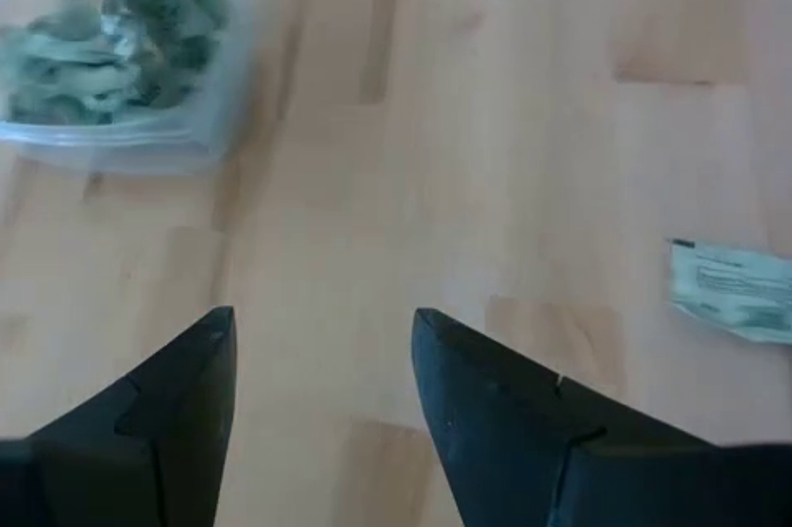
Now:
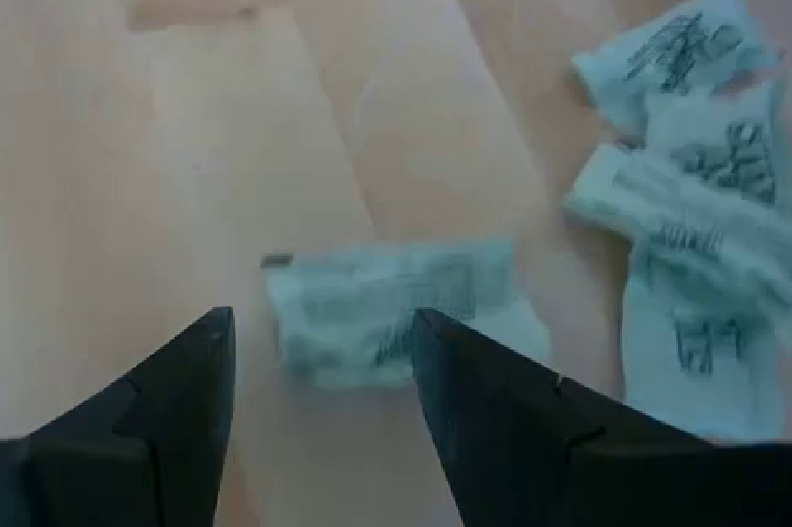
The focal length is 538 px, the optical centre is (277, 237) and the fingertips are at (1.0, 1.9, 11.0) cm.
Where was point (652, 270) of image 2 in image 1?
out of view
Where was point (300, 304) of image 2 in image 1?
[695, 274]
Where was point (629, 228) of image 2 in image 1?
out of view
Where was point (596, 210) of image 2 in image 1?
out of view
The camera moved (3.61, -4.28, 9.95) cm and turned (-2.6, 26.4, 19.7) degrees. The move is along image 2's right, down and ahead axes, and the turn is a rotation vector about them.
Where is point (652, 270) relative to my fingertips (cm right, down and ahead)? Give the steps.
In image 1: out of view, so can't triangulate
Depth: about 11.9 cm
Right of the camera = (x - centre x) * depth / focal length = (652 - 277) * 11.9 / 538 = 8.3 cm
Down from the camera = (y - centre y) * depth / focal length = (270 - 237) * 11.9 / 538 = 0.7 cm
From the fingertips = (right, down, depth) - fingertips = (8.3, 0.7, 11.9) - (1.0, 1.9, 11.0) = (7.3, -1.2, 0.9) cm
Between the fingers? no
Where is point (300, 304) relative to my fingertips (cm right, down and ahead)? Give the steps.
In image 1: (695, 274)
Lens distortion: small
Without the rotation = (695, 274) rotated by (2.6, -26.4, -19.7) degrees = (377, 167)
Parallax in y = 167 - 304 = -137 px
Pixels from centre = 167 - 237 = -70 px
Depth = (focal length * move down - pixels from centre * move ahead) / parallax = (538 * (-4.28) - (-70) * 9.95) / (-137) = (-2302.64 - (-696.5)) / (-137) = -1606.14 / (-137) = 11.7 cm
Right of the camera = (x - centre x) * depth / focal length = (300 - 277) * 11.7 / 538 = 0.5 cm
Down from the camera = (y - centre y) * depth / focal length = (304 - 237) * 11.7 / 538 = 1.5 cm
From the fingertips = (right, down, depth) - fingertips = (0.5, 1.5, 11.7) - (1.0, 1.9, 11.0) = (-0.5, -0.4, 0.7) cm
Between the fingers? maybe
